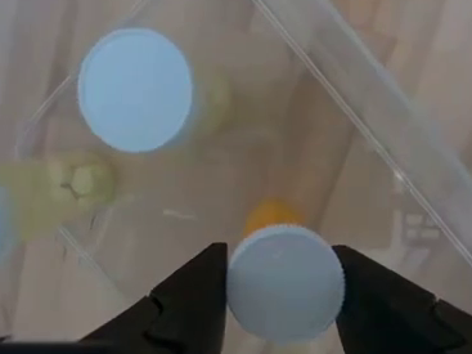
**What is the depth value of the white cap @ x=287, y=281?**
88 mm

